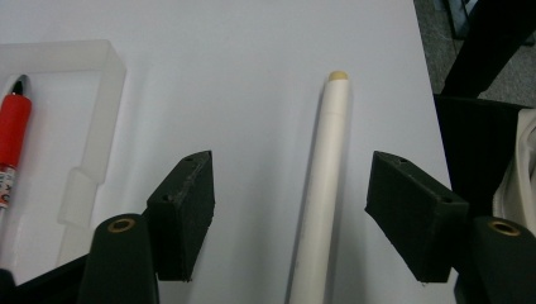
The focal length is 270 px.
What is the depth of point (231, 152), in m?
0.136
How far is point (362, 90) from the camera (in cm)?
15.1
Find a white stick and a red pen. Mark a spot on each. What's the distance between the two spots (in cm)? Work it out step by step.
White stick: pixel (317, 224), depth ≈ 11.2 cm
Red pen: pixel (15, 109), depth ≈ 13.6 cm
Difference in the image plane ≈ 15.5 cm
Depth difference = 13.6 - 11.2 = 2.4 cm
Total distance = sqrt(difference in the image plane^2 + depth difference^2) = sqrt(15.5^2 + 2.4^2) = 15.7 cm
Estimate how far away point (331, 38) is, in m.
0.168
